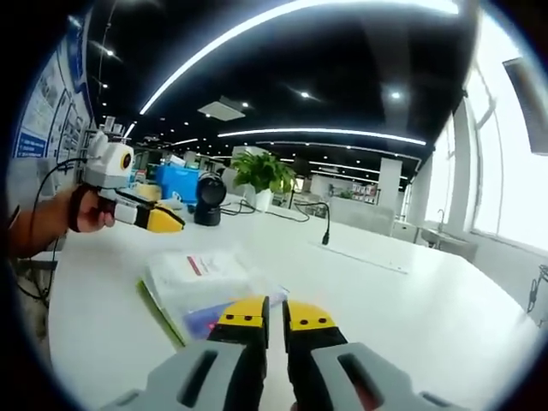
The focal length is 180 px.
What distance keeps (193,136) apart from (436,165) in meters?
6.98

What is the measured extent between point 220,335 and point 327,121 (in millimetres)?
4390

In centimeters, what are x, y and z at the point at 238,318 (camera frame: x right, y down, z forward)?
(-2.2, 5.3, 7.6)

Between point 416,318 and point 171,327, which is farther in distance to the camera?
point 416,318

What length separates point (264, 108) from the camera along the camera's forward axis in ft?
12.07

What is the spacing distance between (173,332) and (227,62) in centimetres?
346.8

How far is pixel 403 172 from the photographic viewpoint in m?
4.83

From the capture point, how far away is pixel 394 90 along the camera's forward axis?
2051 mm

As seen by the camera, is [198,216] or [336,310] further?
[198,216]

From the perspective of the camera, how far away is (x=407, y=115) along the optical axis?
2.52 m

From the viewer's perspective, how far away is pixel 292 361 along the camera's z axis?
5.4 cm

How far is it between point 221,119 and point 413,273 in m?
5.02

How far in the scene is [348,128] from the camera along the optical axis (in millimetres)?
3785

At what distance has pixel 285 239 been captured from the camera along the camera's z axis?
0.51 meters

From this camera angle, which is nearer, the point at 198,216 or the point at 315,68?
the point at 198,216

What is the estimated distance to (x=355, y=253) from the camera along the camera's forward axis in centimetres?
47.6

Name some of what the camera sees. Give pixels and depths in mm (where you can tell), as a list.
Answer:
- sheet goods (204, 275): 189 mm
- potted plant (261, 174): 898 mm
- blue box (175, 185): 631 mm
- white table (402, 317): 186 mm
- black cable (325, 238)

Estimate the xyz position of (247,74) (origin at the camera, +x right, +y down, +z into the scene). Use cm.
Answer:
(-64.7, -245.2, 253.4)
